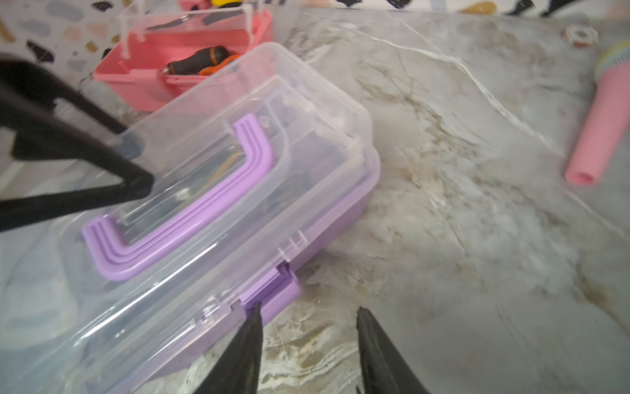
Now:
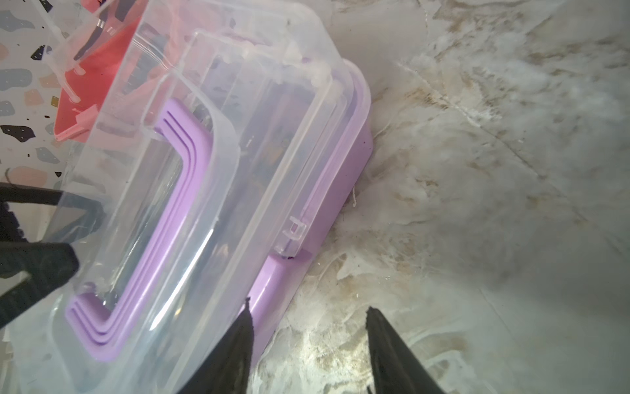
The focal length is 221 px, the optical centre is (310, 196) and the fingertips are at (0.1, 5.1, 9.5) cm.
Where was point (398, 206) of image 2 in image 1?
[370, 242]
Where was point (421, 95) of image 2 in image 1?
[405, 173]
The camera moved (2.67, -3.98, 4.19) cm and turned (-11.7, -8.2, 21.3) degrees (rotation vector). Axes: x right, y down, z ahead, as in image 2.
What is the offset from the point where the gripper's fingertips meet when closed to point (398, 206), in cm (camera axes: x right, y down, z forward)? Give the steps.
Match in image 1: (370, 242)
Lens distortion: small, but non-square pixels can throw off triangulation
Depth ≈ 17.9 cm
Right of the camera = (x - centre x) × depth / focal length = (398 - 310) × 17.9 / 221 = 7.1 cm
Down from the camera = (y - centre y) × depth / focal length = (206 - 196) × 17.9 / 221 = 0.8 cm
Offset = (right, down, depth) - fingertips = (7.1, 0.8, 17.9) - (0.1, 5.1, 9.5) = (7.0, -4.3, 8.4) cm
Would the fingertips close on that exact spot? no
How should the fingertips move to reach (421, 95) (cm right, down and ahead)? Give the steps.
Match in image 1: (405, 173)
Lens distortion: small, but non-square pixels can throw off triangulation
Depth ≈ 18.5 cm
Right of the camera ≈ 9.3 cm
Down from the camera ≈ -7.8 cm
Offset = (right, down, depth) - fingertips = (9.3, -7.8, 18.5) - (0.1, 5.1, 9.5) = (9.2, -12.9, 9.0) cm
Would the fingertips close on that exact spot? no
